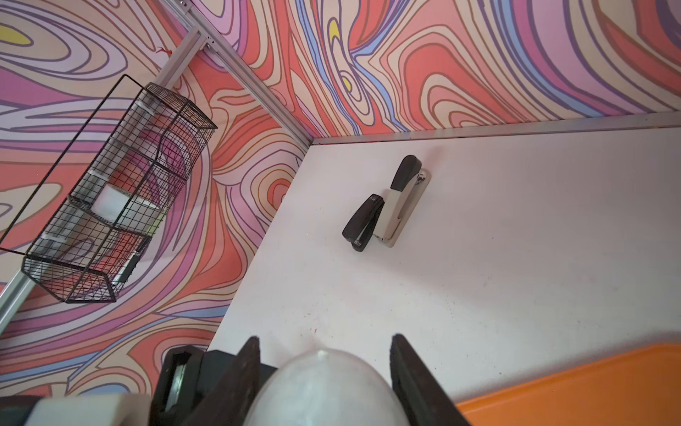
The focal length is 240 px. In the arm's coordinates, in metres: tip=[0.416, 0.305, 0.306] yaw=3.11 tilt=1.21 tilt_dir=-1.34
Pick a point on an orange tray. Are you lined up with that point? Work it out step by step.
Orange tray: pixel (606, 398)
Going straight down, the gripper lands at: (330, 348)
Gap right in the picture ≈ 0.116 m
Gap up in the picture ≈ -0.006 m
Picture right, in the arm's axes = (cos(yaw), sin(yaw)) = (cos(3.11), sin(3.11)) = (-1.000, 0.032)
Picture up, in the arm's axes = (-sin(yaw), cos(yaw)) = (-0.032, -1.000)
Move = gap right × picture right + gap up × picture up = 0.116 × (-1.000, 0.032) + (-0.006) × (-0.032, -1.000) = (-0.116, 0.010) m
Target = tip + move = (0.416, 0.305) + (-0.116, 0.010) = (0.300, 0.315) m
Distance to move = √((-0.116)² + 0.010²) = 0.116 m
Lined up (within 0.02 m)? 0.116 ≥ 0.02, so no
